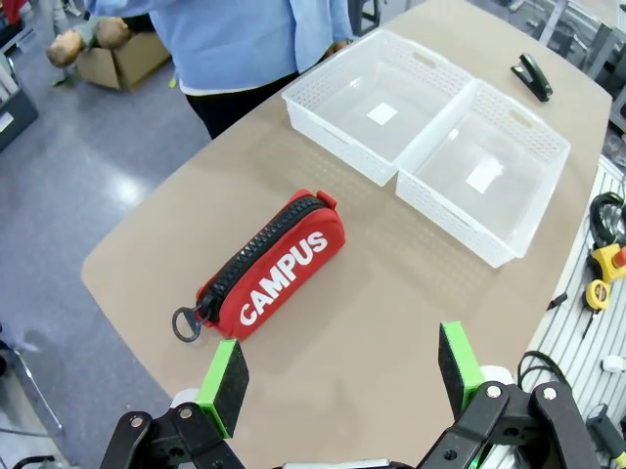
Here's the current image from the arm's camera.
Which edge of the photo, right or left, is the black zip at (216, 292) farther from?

right

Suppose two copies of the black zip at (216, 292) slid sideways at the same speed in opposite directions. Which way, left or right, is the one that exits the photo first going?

left

